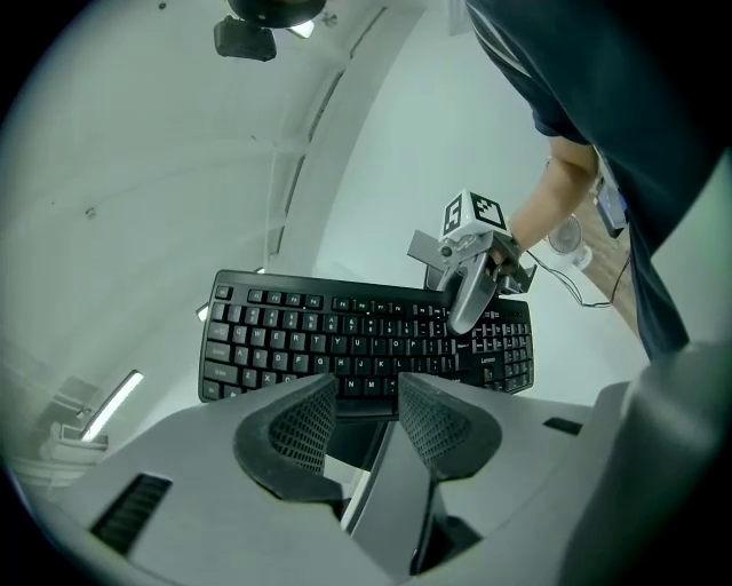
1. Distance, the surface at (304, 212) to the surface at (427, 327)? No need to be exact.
around 12ft
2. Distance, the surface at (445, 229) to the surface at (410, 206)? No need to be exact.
around 8ft
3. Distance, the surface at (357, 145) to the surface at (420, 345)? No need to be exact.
around 10ft
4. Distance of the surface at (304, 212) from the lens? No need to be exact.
around 10ft
